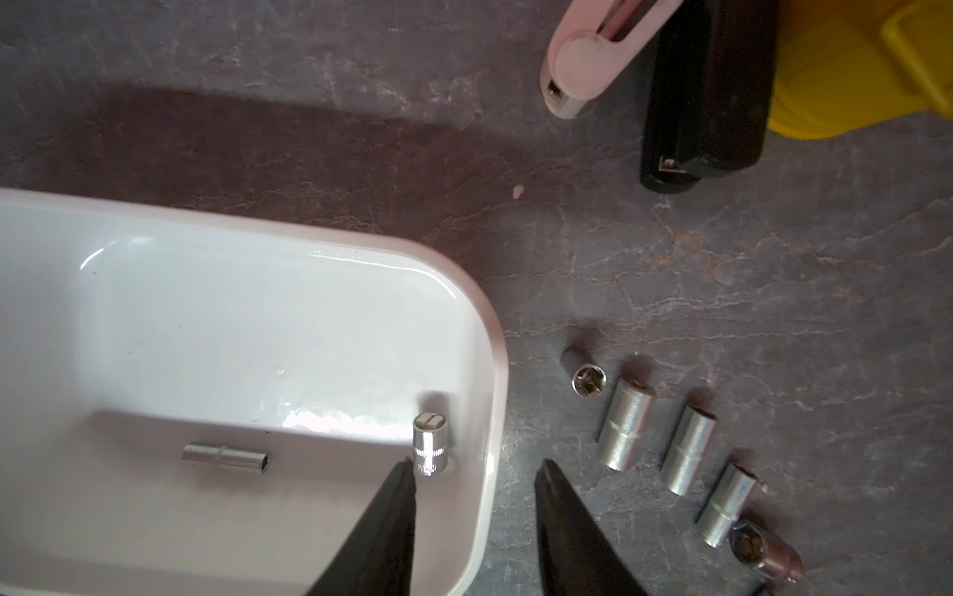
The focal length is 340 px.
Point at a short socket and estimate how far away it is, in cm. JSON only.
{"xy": [633, 398], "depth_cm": 18.4}
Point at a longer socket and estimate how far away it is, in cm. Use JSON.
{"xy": [719, 516], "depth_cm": 20.4}
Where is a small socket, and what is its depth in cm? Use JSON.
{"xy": [432, 456], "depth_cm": 19.4}
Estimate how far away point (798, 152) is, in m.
0.180
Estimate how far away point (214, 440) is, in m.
0.201
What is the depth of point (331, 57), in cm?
17.1
